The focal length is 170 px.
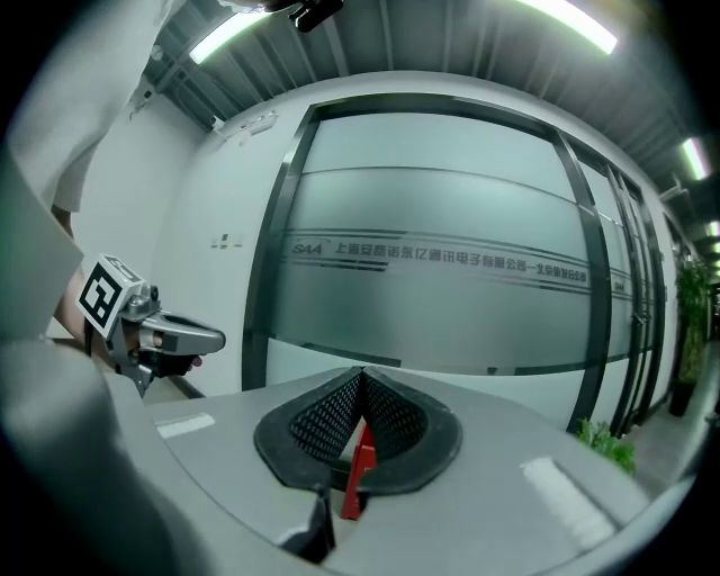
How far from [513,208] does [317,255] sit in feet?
3.654

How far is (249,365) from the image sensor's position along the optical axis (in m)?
0.737

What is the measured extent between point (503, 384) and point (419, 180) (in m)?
1.147

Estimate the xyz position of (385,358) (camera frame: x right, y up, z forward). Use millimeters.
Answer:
(107, -342, 746)

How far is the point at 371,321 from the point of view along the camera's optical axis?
0.777 meters

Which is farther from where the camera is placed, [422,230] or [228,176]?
[228,176]

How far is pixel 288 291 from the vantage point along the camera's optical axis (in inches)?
34.31

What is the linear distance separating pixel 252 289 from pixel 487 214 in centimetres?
128.2

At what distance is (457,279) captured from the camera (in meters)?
0.730

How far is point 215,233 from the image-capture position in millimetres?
935

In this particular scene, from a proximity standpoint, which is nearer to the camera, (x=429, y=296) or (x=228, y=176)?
(x=429, y=296)

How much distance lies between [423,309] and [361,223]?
52.6cm

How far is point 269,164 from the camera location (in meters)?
0.930

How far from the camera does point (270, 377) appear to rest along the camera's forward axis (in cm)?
83.0

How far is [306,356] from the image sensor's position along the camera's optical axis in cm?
81.0

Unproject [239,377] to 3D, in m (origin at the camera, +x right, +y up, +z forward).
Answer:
(-0.704, -0.531, 0.774)

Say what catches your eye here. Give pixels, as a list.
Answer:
- printed lettering band (440, 258)

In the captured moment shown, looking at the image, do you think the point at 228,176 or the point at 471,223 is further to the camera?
the point at 228,176
